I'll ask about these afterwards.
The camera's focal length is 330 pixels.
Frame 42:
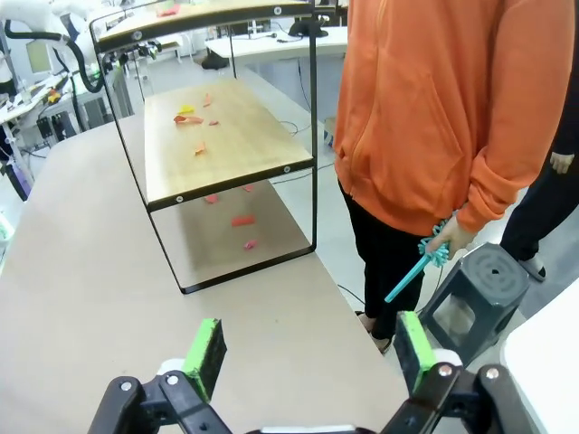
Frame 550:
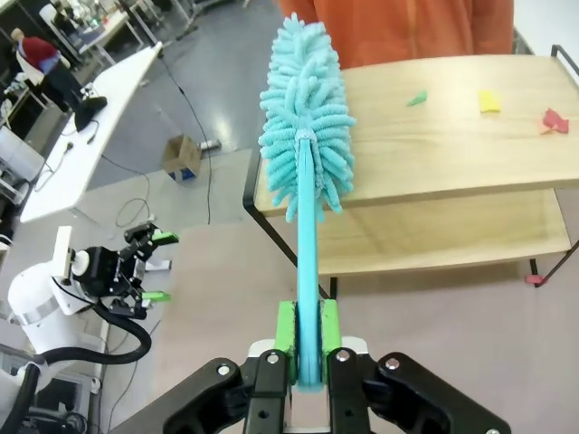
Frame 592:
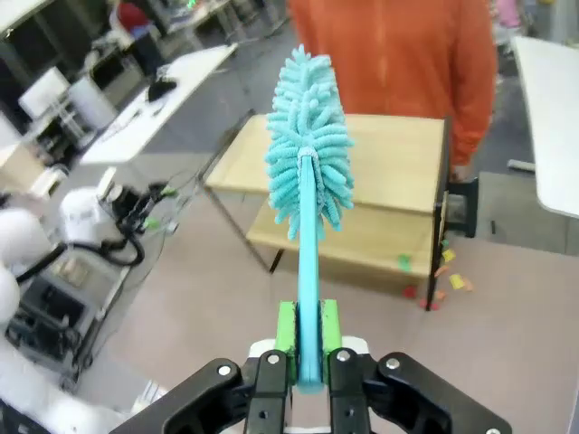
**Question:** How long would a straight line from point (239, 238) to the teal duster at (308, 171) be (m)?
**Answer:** 0.75m

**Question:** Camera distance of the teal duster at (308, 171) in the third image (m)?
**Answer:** 0.20m

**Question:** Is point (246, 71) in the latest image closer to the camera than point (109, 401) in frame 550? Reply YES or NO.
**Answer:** NO

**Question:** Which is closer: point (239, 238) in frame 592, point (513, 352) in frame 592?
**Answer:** point (513, 352) in frame 592

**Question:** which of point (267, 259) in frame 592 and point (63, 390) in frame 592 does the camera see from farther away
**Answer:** point (63, 390) in frame 592

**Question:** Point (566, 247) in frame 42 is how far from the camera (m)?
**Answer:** 1.51m

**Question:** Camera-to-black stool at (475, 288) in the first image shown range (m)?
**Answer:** 0.93m

